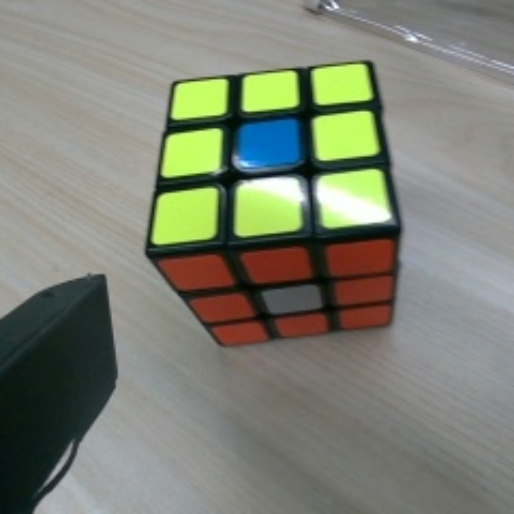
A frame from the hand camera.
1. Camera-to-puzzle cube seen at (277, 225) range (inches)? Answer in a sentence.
It's 4.0 inches away.
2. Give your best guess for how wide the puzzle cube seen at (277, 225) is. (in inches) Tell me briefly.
Best guess: 2.1 inches.
